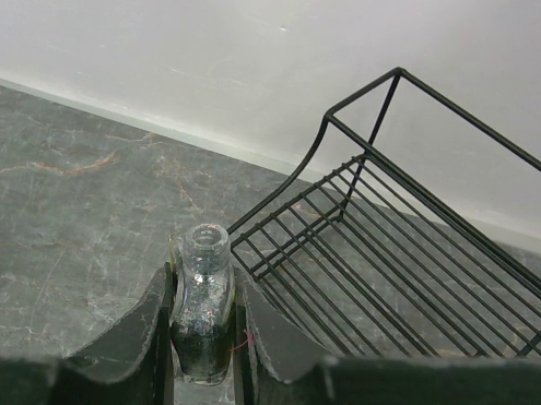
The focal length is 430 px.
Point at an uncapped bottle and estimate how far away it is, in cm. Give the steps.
Position in the image: (198, 323)
Edges: (201, 383), (206, 224)
Size in the image = √((206 - 201)² + (383 - 224)²) = 159 px
Actual size ≈ 4.4 cm
Depth = focal length · actual size / size in the image = 430 · 4.4 / 159 = 11.9 cm
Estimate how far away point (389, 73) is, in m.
0.34
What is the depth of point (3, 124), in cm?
66.8
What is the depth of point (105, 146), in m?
0.64
